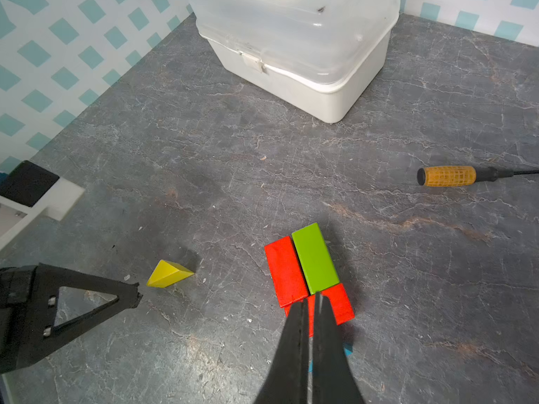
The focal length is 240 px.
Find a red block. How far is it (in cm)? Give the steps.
Location: (281, 255)
Endpoints: (271, 275), (300, 267)
Size in pixels = sqrt((300 - 271)^2 + (275 - 267)^2) = 30 px
Physical size ≈ 3.1 cm
Distance from the camera = focal length * physical size / size in pixels = 240 * 3.1 / 30 = 24.8 cm
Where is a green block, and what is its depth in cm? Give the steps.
Location: (319, 270)
Endpoints: (300, 263), (328, 253)
Size in pixels = sqrt((328 - 300)^2 + (263 - 253)^2) = 30 px
Physical size ≈ 3.0 cm
Distance from the camera = focal length * physical size / size in pixels = 240 * 3.0 / 30 = 24.0 cm
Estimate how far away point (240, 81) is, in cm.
41.2
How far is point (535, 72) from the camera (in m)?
0.31
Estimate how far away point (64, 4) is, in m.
0.41
